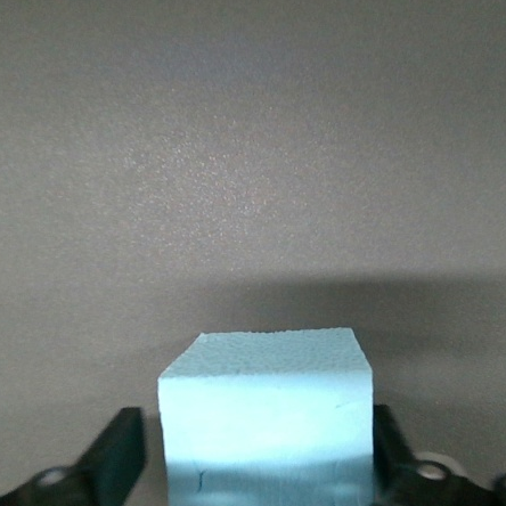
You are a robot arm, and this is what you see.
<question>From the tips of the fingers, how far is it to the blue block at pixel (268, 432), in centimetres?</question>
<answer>About 5.8 cm.</answer>
